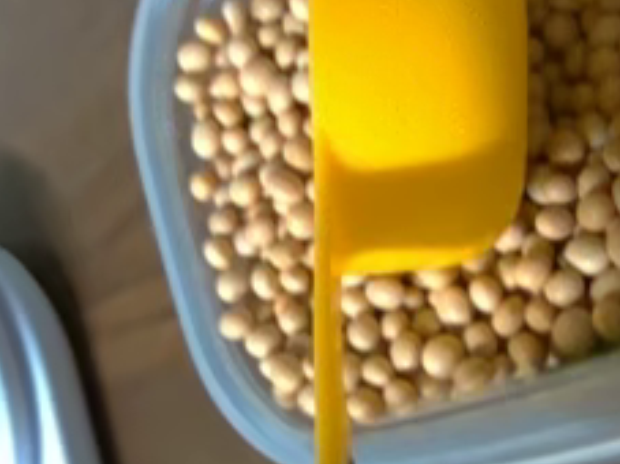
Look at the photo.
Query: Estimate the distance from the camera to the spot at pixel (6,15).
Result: 15 inches
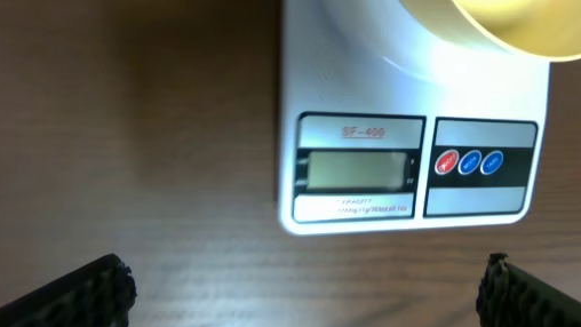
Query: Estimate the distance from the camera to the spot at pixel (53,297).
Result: 3 inches
